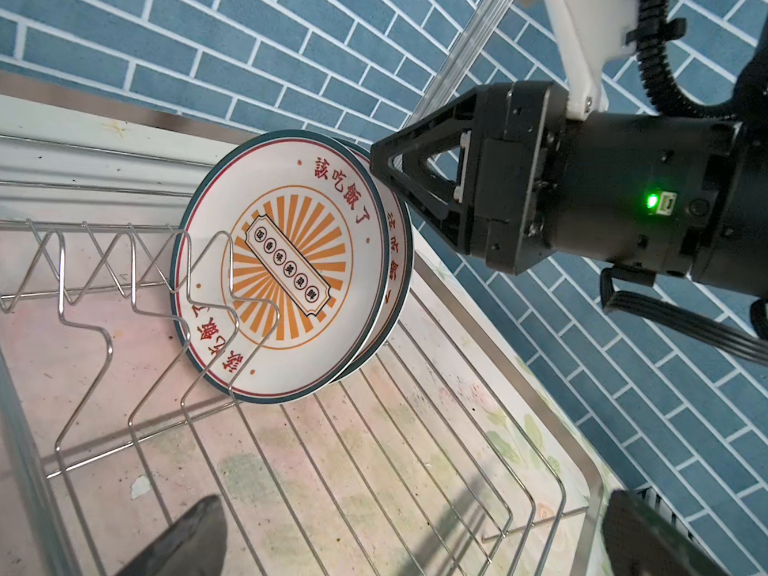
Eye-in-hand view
the plate at 284,213 in-plane TCP correction (inches; use signs: + is right and up) = [-3.7, 0.1]
axial distance tip to the plate at 284,213 (inches) = 8.7
gripper lateral delta to the dish rack at 419,482 (inches; positive means right) = 0.3
